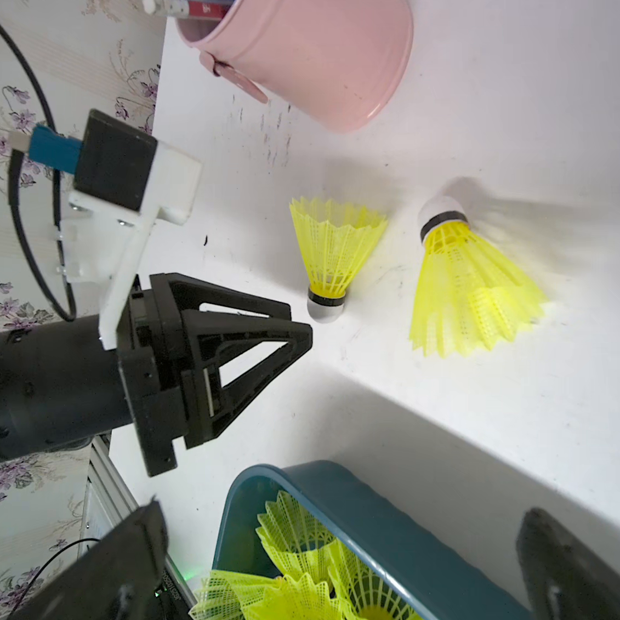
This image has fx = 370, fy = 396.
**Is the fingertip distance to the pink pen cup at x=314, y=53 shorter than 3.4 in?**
no

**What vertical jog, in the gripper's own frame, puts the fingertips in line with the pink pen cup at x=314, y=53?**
up by 4.7 in

